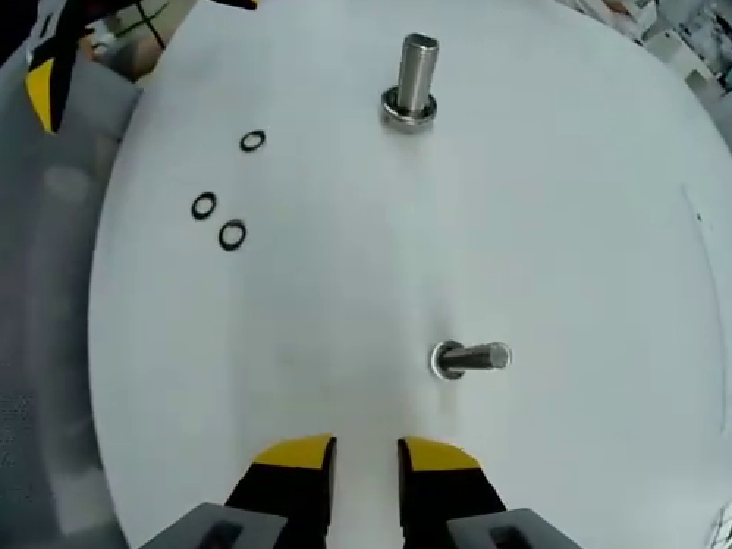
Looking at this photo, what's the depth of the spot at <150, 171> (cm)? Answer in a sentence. Looking through the camera, the spot at <150, 171> is about 18.0 cm away.
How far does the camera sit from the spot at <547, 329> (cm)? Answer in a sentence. The distance from the camera to the spot at <547, 329> is 15.5 cm.
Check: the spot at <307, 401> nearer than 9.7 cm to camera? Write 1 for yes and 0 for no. 0
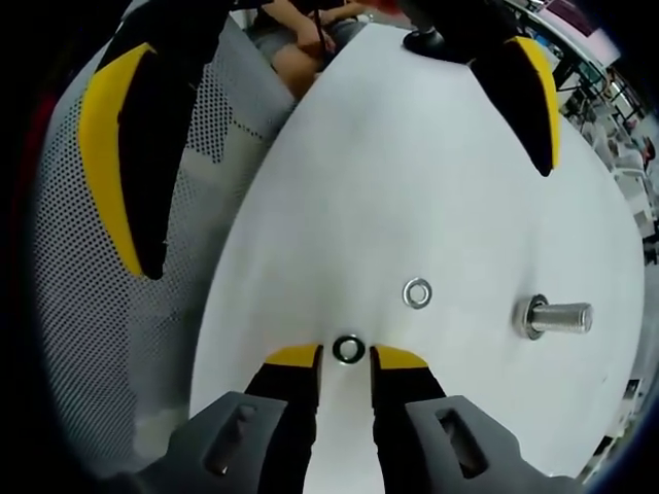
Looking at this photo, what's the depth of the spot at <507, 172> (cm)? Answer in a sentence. Looking through the camera, the spot at <507, 172> is about 14.6 cm away.
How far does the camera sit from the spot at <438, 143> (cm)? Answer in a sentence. The distance from the camera to the spot at <438, 143> is 15.1 cm.
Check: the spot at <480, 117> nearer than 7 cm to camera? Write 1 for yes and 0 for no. 0
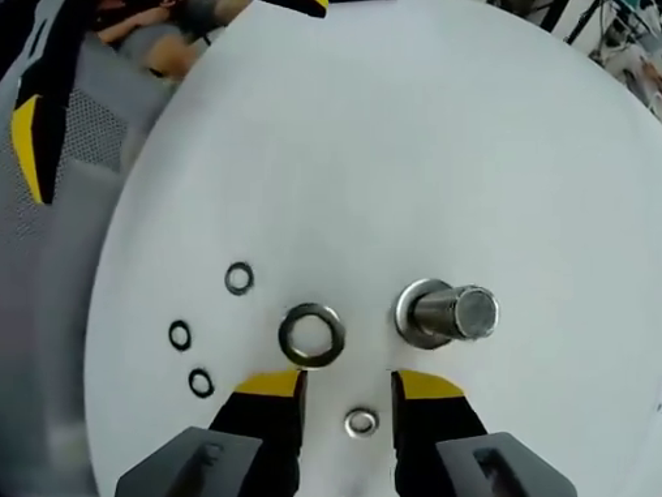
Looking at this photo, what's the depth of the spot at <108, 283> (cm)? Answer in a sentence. Looking through the camera, the spot at <108, 283> is about 15.8 cm away.
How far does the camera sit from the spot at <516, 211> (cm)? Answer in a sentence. The distance from the camera to the spot at <516, 211> is 15.2 cm.
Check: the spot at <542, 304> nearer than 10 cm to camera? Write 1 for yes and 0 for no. 0
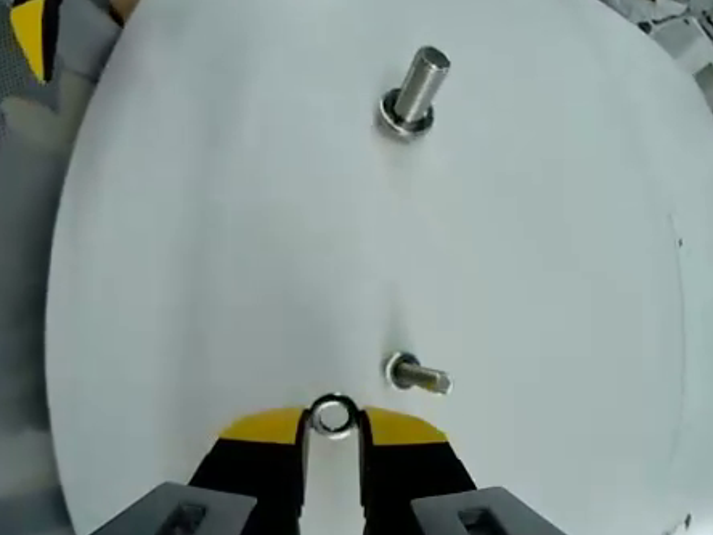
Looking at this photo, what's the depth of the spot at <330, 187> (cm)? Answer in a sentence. Looking through the camera, the spot at <330, 187> is about 19.6 cm away.
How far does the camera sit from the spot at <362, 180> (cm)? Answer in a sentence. The distance from the camera to the spot at <362, 180> is 20.0 cm.
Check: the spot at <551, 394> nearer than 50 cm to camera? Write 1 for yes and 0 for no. 1
